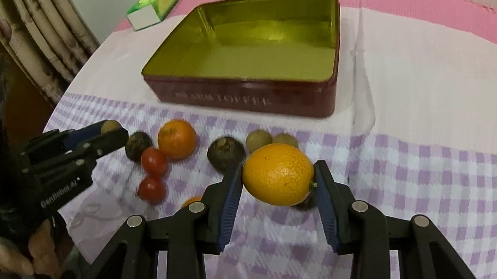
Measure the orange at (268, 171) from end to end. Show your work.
Physical size ≈ 3.6 cm
Edges: (244, 165), (311, 182)
Size in pixels = √((311 − 244)² + (182 − 165)²) = 69 px
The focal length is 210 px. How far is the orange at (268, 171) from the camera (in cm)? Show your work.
Depth = focal length × physical size / size in pixels = 210 × 3.6 / 69 = 11.0 cm
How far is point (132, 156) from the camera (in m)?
0.200
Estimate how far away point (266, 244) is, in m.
0.148
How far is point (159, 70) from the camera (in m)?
0.266
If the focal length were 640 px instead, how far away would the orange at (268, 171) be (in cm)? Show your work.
Depth = focal length × physical size / size in pixels = 640 × 3.6 / 69 = 33.4 cm
